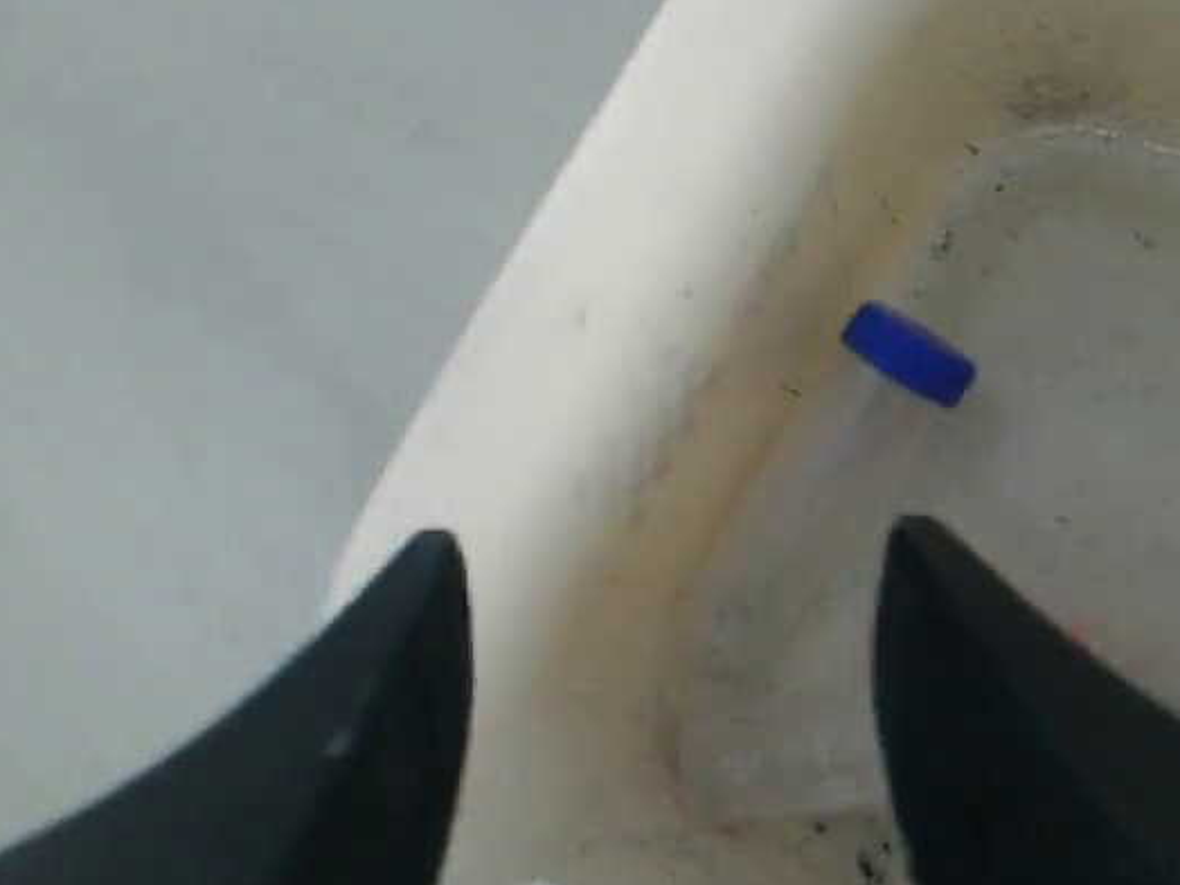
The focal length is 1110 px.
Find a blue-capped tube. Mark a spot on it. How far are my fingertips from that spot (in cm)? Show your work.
Where the fingertips would meet: pixel (667, 599), depth ≈ 12.0 cm
Blue-capped tube: pixel (908, 354), depth ≈ 29.2 cm
Ahead = object depth - fingertip depth = 29.2 - 12.0 = 17.2 cm
Right of the fingertips ≈ 6.3 cm
Down from the fingertips ≈ -1.9 cm
Straight-line distance = sqrt(ahead^2 + right^2 + down^2) = sqrt(17.2^2 + 6.3^2 + (-1.9)^2) = 18.4 cm
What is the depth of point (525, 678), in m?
0.24
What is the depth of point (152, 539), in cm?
40.7
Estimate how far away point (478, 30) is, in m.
0.43
